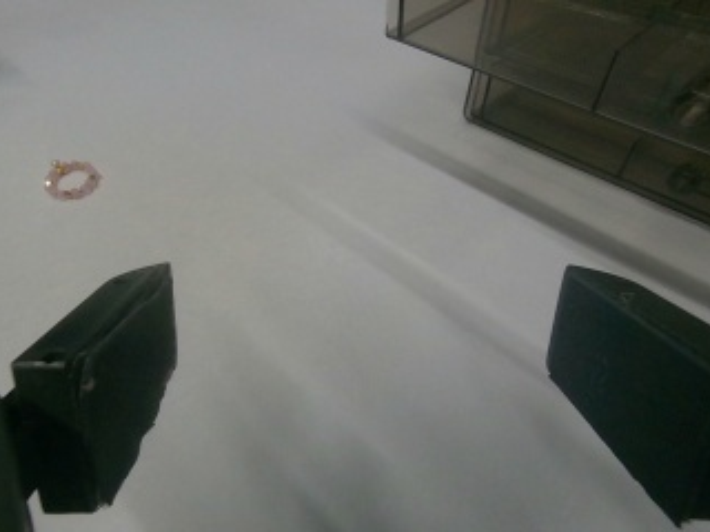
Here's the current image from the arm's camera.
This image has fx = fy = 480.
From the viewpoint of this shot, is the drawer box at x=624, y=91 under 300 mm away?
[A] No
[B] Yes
B
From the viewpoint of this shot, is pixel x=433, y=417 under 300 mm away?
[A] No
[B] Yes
B
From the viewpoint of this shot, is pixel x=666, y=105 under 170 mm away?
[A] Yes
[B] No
A
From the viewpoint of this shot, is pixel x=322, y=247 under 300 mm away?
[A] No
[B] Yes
B
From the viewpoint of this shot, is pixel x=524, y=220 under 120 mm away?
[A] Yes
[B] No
B
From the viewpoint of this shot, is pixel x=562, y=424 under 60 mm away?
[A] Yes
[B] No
B
